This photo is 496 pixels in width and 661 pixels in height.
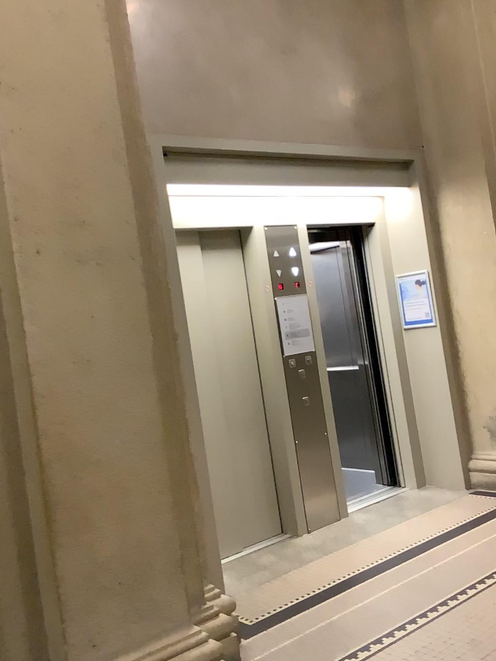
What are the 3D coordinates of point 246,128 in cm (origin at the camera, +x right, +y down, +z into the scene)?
(-1, -131, 464)

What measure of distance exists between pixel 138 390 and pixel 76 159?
984 mm

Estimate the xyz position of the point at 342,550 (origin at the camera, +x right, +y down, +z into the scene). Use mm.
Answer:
(594, 1387, 4614)

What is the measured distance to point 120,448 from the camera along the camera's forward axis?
2.95 meters

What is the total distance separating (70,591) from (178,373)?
3.53 ft

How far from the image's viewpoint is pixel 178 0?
4.37 metres

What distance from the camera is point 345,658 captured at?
10.4 ft

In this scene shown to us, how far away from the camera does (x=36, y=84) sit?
284 centimetres

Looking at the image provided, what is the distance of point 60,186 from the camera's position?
2.87 meters

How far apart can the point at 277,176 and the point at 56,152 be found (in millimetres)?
2227

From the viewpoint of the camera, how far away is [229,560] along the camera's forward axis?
4.65 m

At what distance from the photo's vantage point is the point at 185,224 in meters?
4.56

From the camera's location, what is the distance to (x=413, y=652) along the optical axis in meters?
3.15

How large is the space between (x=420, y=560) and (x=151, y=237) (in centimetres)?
246

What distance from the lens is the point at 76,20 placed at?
2.99 m

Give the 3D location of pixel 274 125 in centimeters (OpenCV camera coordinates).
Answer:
(17, -137, 479)

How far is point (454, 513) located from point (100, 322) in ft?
10.4
